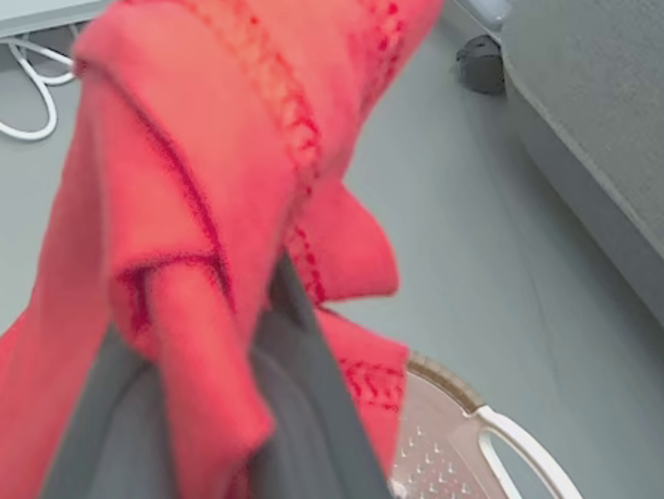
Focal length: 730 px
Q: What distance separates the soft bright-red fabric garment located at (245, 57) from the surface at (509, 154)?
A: about 70.7 centimetres
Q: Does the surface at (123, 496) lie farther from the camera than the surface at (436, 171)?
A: no
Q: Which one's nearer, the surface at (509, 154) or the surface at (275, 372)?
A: the surface at (275, 372)
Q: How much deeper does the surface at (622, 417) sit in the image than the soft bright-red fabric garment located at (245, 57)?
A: about 53.7 centimetres
